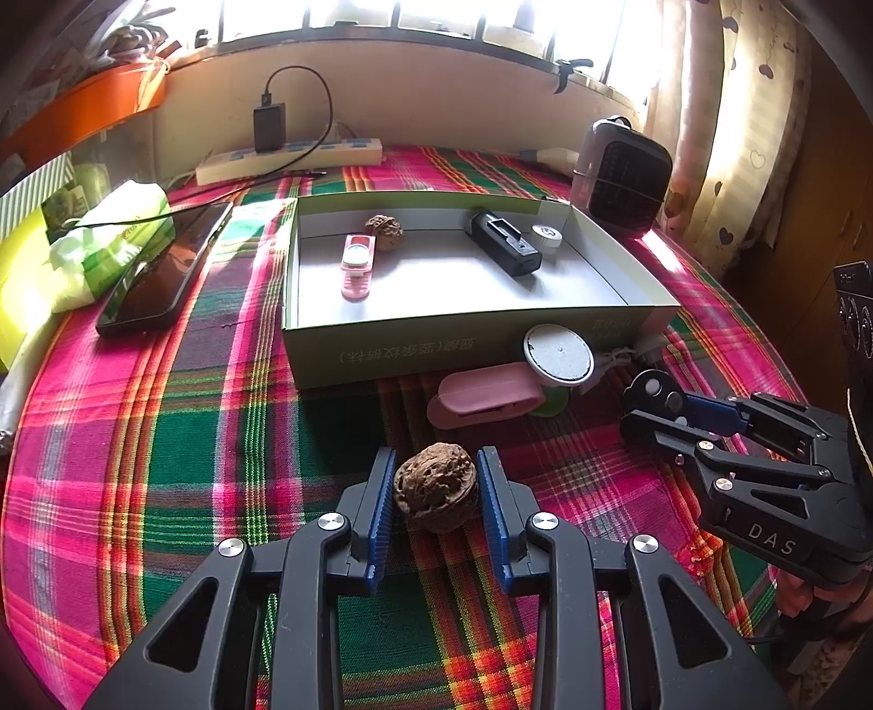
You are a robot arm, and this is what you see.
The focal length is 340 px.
Q: Is the power strip at <356, 151>'s center x pixel coordinate greater than the pink clip at <498, 392>'s?
A: No.
Q: If the pink clip at <498, 392> were knocked directly away from the power strip at <356, 151>, would it slide toward the left or right edge of the picture?
A: Right.
Q: A list sorted from nearest to farthest from the camera puts the pink clip at <498, 392> before the power strip at <356, 151>. Is that order wrong or correct?
A: Correct.
